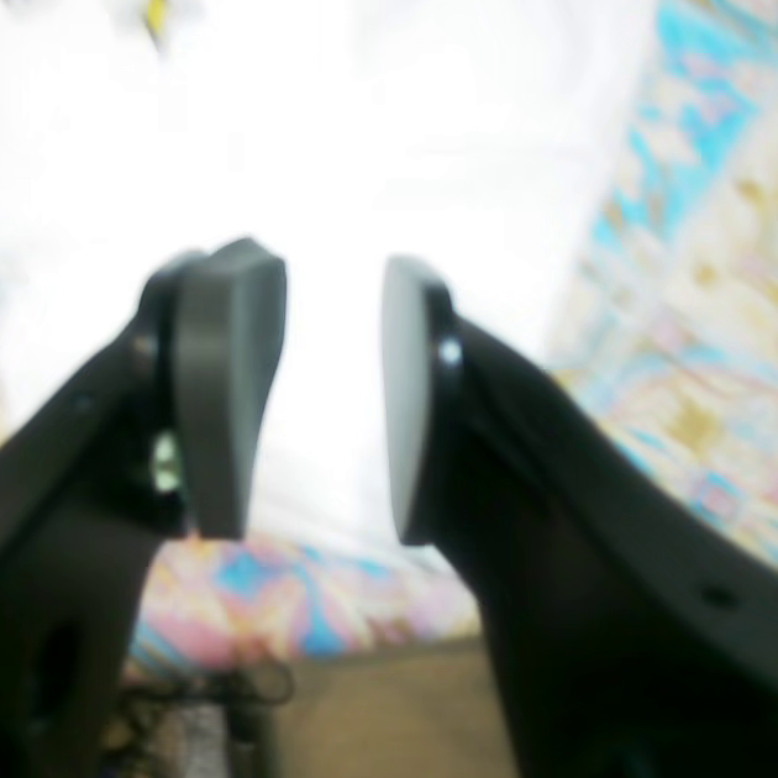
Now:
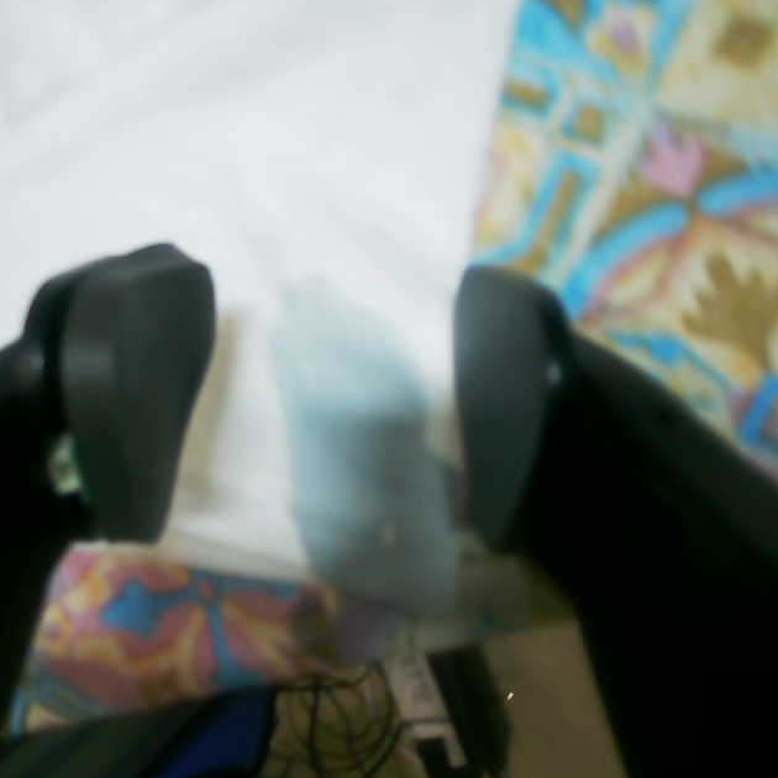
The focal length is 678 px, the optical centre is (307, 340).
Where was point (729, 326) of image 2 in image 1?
[690, 437]
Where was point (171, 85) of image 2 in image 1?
[352, 189]
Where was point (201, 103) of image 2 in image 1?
[373, 208]
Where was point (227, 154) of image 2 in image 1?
[385, 247]
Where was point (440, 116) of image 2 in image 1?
[536, 266]
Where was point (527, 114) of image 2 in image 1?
[590, 281]
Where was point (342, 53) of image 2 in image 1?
[480, 209]
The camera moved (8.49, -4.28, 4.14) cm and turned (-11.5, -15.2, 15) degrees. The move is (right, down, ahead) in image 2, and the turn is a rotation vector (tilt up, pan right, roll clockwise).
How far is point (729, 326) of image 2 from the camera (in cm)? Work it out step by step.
In image 1: (690, 437)
Lens distortion: small
Corrected for the turn = (690, 437) rotated by (11.5, 15.2, -15) degrees = (976, 154)
Disparity in x = 976 - 729 = 247 px
Pixels from centre = 976 - 307 = 669 px
Depth = (focal length × move right - pixels from centre × move ahead) / disparity = (678 × 8.49 - 669 × 4.14) / 247 = (5756.22 - 2769.66) / 247 = 2986.56 / 247 = 12.1 cm
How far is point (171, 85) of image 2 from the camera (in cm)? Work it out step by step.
In image 1: (352, 189)
Lens distortion: small
Corrected for the turn = (352, 189) rotated by (11.5, 15.2, -15) degrees = (483, -6)
Disparity in x = 483 - 171 = 312 px
Pixels from centre = 483 - 307 = 176 px
Depth = (focal length × move right - pixels from centre × move ahead) / disparity = (678 × 8.49 - 176 × 4.14) / 312 = (5756.22 - 728.64) / 312 = 5027.58 / 312 = 16.1 cm
